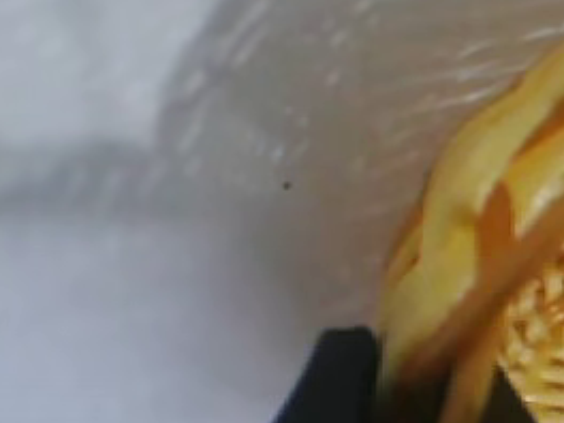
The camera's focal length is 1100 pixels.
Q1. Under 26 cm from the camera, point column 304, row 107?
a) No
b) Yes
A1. b) Yes

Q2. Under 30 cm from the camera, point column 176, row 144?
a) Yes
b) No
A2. a) Yes

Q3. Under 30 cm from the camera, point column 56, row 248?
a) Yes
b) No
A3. a) Yes

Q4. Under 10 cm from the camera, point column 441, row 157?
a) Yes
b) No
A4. b) No

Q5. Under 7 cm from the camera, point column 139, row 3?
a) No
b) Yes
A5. a) No

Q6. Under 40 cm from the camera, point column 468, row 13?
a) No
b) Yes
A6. b) Yes

